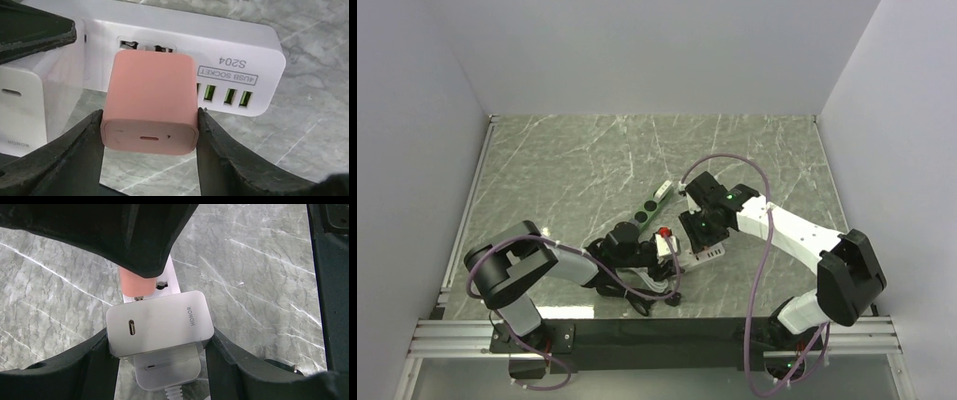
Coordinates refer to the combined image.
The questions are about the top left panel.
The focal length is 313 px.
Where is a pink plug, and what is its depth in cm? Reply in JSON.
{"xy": [151, 101], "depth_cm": 13.5}
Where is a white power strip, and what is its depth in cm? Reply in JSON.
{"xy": [238, 53], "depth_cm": 17.1}
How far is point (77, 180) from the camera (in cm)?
9.9
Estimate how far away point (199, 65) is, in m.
0.18
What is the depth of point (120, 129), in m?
0.13
